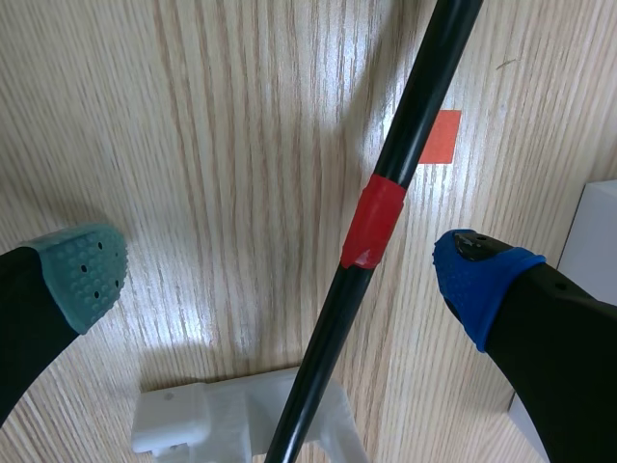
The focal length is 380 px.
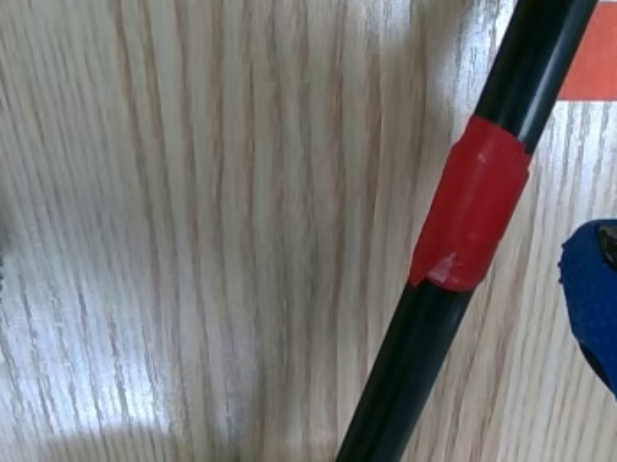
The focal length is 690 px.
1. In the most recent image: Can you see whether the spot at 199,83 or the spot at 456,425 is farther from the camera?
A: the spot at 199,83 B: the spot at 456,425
B
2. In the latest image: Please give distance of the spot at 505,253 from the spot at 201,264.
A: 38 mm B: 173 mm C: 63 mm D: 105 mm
C
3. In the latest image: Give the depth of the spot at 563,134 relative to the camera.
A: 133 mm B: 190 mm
A
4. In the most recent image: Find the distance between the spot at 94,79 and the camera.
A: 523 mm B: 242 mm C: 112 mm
C
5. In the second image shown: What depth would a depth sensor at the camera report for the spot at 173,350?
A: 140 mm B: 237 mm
A
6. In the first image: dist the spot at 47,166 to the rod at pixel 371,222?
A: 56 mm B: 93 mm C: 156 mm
B
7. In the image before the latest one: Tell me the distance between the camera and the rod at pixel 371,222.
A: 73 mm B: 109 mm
B
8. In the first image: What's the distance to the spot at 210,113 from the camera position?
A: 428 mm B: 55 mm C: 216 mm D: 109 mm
D
